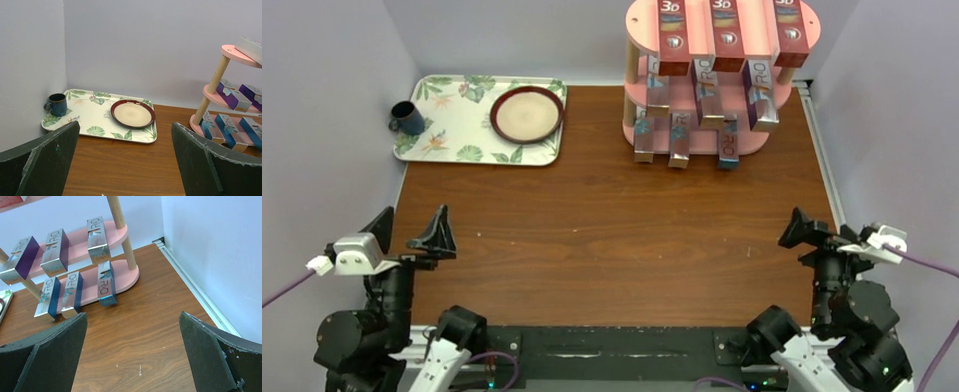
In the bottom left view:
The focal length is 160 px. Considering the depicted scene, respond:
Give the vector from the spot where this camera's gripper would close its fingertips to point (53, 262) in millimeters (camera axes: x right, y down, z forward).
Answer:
(-185, -96, 217)

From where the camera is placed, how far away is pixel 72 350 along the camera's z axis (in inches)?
4.51

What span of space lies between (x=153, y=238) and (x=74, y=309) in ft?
1.693

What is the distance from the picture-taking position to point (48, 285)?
0.596m

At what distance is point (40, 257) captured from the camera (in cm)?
47.8

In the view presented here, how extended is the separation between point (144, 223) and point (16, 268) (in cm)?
53.5

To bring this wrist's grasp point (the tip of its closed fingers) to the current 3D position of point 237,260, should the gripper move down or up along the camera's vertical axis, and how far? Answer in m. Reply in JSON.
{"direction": "up", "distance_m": 0.096}

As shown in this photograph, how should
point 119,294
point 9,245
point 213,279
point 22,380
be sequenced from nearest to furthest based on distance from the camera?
point 22,380 → point 213,279 → point 119,294 → point 9,245

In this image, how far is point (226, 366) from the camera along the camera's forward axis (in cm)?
7.3

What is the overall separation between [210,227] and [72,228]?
1.720 feet

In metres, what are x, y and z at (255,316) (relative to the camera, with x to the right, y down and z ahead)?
(0.266, 0.045, 0.348)

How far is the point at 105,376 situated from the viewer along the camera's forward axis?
400 millimetres

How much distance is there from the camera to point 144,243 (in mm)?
790

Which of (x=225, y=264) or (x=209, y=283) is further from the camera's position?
(x=209, y=283)

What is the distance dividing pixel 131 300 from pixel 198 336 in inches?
17.53

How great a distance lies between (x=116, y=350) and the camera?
44.1 centimetres

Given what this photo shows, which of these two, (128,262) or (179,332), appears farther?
(128,262)

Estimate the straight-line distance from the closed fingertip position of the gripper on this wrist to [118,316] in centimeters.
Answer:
37.0

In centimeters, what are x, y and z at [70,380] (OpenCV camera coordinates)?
(-4.5, 5.9, 11.2)

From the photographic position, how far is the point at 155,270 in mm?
623

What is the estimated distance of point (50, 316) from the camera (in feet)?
1.677

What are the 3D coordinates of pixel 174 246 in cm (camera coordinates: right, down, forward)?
(17.2, -21.5, 69.3)

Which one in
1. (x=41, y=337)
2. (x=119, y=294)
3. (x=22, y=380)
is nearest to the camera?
(x=22, y=380)

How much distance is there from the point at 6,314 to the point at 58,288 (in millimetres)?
258

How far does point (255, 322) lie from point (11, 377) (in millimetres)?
433

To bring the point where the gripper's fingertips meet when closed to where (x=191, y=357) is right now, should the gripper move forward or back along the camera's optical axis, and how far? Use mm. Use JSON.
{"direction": "back", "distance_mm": 29}

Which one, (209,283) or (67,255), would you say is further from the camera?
(209,283)
